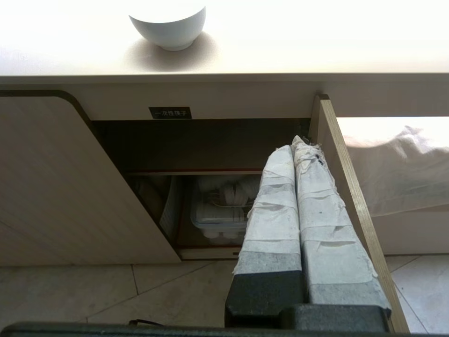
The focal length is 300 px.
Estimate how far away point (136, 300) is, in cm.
112.7
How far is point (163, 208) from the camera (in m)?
1.035
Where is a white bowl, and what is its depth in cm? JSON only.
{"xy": [179, 26], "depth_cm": 41.0}
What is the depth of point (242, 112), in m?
0.514
